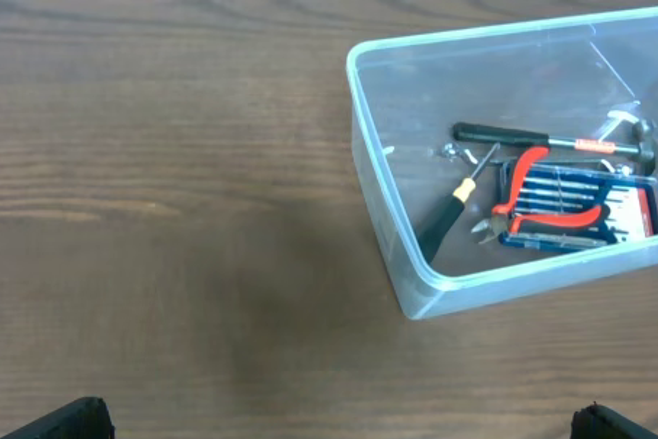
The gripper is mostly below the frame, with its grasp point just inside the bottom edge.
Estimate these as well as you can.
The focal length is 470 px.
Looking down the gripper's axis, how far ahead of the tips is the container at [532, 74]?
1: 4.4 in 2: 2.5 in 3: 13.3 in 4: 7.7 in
3

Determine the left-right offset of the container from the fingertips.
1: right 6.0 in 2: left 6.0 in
1

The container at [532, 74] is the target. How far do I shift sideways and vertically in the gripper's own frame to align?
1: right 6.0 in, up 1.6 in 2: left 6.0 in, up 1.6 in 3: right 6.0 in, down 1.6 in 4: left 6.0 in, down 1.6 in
1

